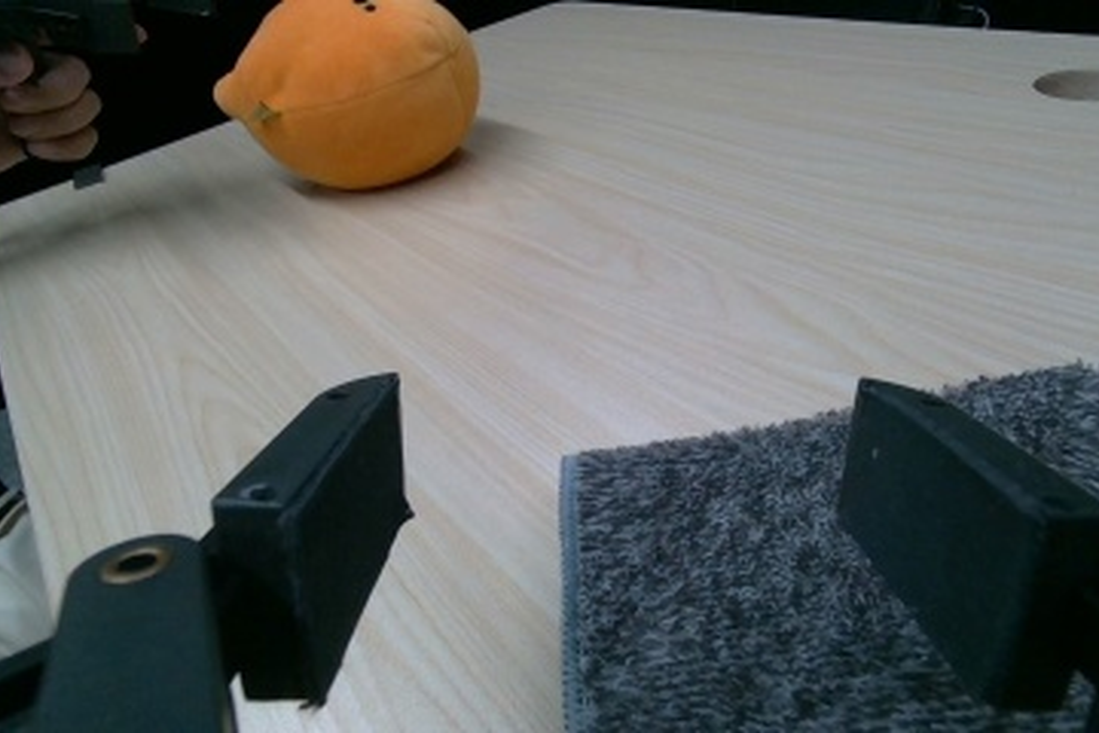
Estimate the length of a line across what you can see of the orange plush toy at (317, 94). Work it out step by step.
Real size: about 15.2 cm
Opposite edges: (215, 94), (477, 94)
Size in the image = 477 - 215 = 262 px
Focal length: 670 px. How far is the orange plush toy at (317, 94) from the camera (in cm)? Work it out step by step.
Depth = focal length * real size / size in the image = 670 * 15.2 / 262 = 38.9 cm
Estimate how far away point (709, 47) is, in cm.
52.8
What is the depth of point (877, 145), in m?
0.345
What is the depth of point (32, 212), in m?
0.495
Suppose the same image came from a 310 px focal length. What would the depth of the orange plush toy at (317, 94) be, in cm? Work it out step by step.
Depth = focal length * real size / size in the image = 310 * 15.2 / 262 = 18.0 cm
